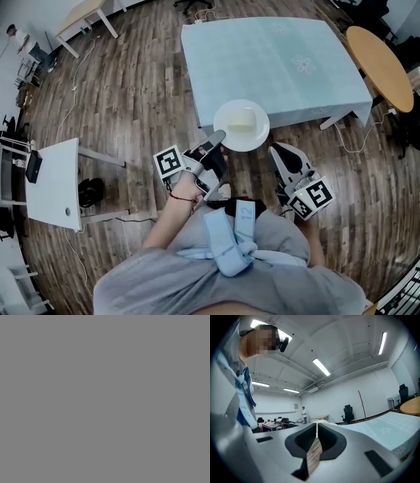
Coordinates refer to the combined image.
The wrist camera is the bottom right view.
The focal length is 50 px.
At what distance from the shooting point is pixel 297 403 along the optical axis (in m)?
4.59

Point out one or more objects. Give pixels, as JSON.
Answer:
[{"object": "person", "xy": [304, 413]}]

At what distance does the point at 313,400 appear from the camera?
410.3cm

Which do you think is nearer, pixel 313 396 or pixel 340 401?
pixel 340 401

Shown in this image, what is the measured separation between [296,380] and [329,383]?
7.122 feet

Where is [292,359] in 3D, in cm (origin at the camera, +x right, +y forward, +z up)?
(-105.7, 170.5, 173.8)

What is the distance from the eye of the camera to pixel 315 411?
3852mm

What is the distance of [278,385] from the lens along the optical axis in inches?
113.33

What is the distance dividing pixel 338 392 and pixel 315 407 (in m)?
2.03

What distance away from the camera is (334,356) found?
197.6cm

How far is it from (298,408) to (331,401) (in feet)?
10.24

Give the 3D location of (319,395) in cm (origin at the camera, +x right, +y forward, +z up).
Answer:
(23.9, 382.3, 30.1)

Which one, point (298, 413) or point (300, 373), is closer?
point (300, 373)

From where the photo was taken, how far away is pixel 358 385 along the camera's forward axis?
7.505 ft

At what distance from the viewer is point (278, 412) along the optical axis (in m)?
3.10

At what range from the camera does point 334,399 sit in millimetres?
3092

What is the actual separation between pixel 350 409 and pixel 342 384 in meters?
1.60

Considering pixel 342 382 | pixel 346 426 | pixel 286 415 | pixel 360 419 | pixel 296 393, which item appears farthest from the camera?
pixel 296 393
